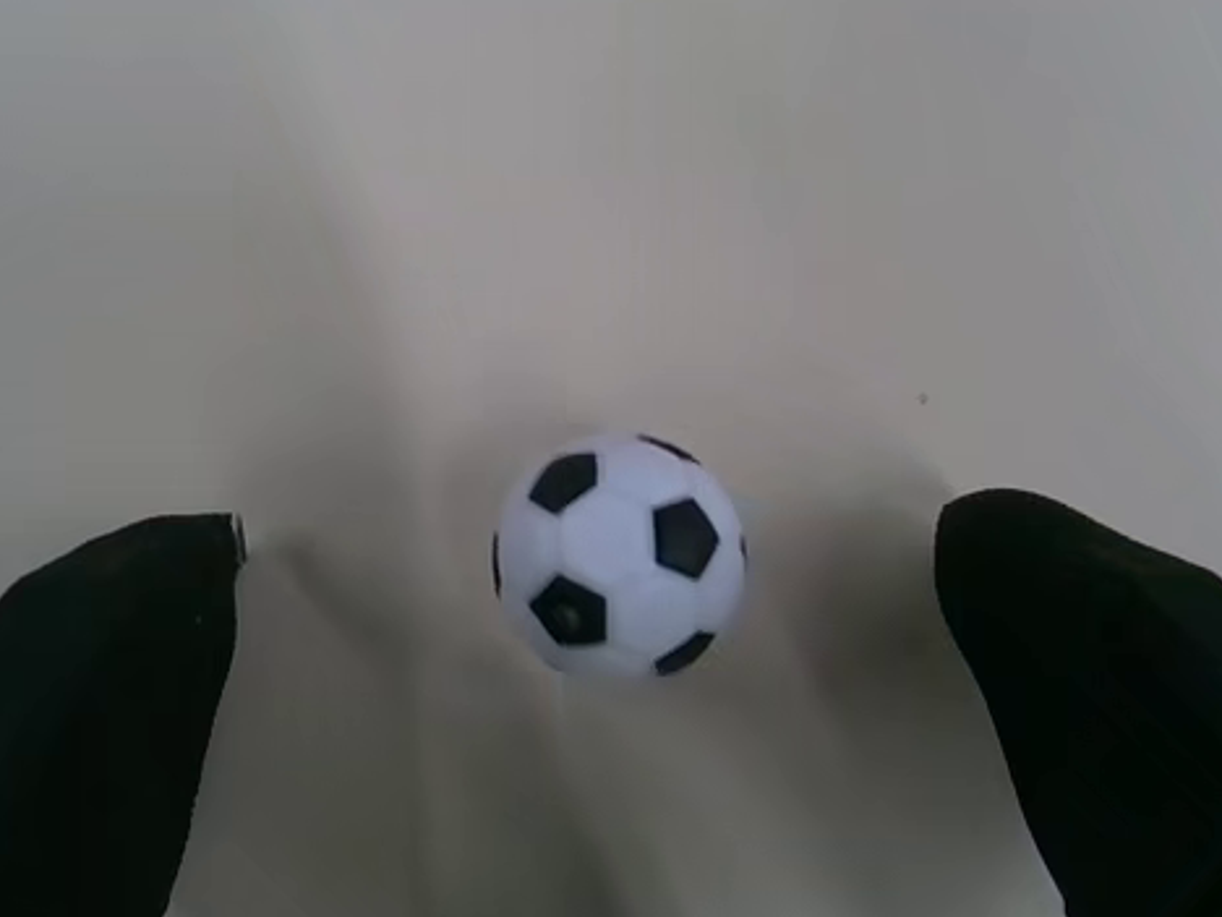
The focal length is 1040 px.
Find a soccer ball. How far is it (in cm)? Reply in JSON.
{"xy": [622, 547], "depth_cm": 7.7}
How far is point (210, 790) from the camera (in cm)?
9.3
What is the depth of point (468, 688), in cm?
9.8
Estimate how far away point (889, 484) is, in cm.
10.6
